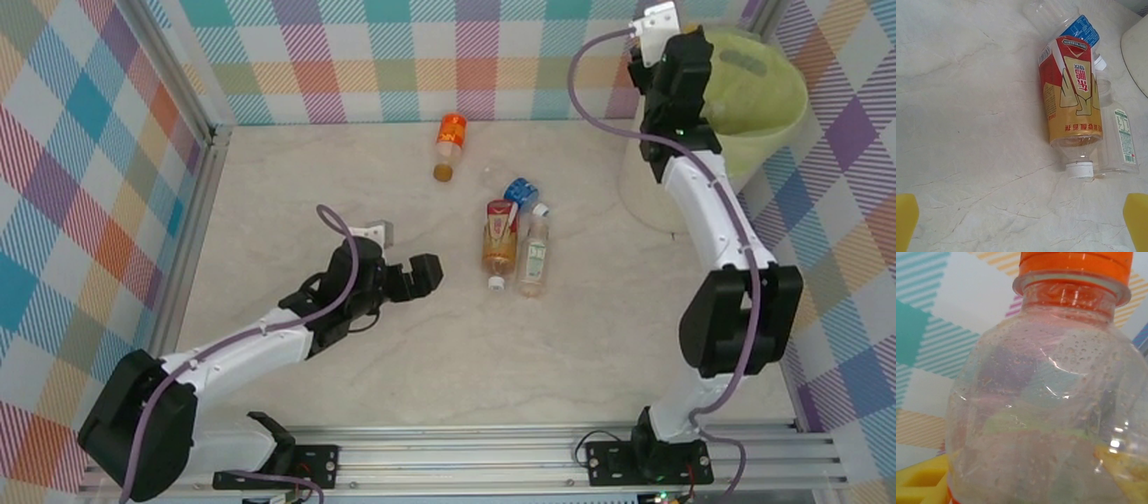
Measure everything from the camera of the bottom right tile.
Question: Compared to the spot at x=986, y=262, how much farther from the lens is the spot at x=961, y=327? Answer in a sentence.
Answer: Depth difference is 0.040 meters.

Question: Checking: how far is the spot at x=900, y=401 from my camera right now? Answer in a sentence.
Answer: It's about 0.337 meters away.

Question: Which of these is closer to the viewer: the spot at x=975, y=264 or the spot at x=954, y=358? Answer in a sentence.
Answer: The spot at x=975, y=264 is nearer.

